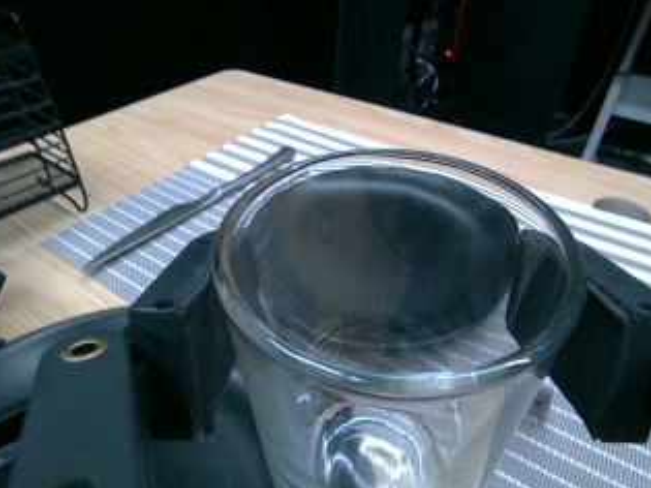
[request] How far is pixel (573, 145) beyond the table near (166, 129) as seen from the camera? Give it in m.
[reply] Approximately 1.23 metres.
[request] How far from the camera would you say pixel (435, 87) is? Give it in m.
[reply] Approximately 1.80 metres.
[request] Estimate how far from the lens pixel (534, 133) is. Give it in m.
[reply] Approximately 1.55 metres.
[request] How much distance separates the camera from pixel (189, 38)? Give it in m.
[reply] Approximately 1.32 metres.
[request] Report the depth value at pixel (583, 129). Give it in m.
[reply] Approximately 1.74 metres.
[request] From the camera's point of view, is pixel (102, 371) or pixel (277, 263) farther away?
[reply] Pixel (277, 263).
